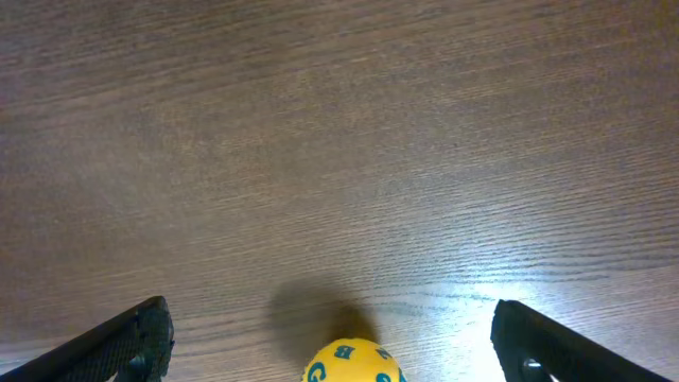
<question>For this image, determine the depth of point (241, 202).
A: 8.6 in
B: 12.9 in</question>
<answer>A</answer>
<question>So how far away from us is point (77, 214) in this picture?
A: 1.9 in
B: 8.6 in
C: 4.0 in
D: 18.6 in</question>
<answer>B</answer>
<question>Point (622, 232) is how far from the camera?
A: 8.8 in
B: 12.8 in</question>
<answer>A</answer>
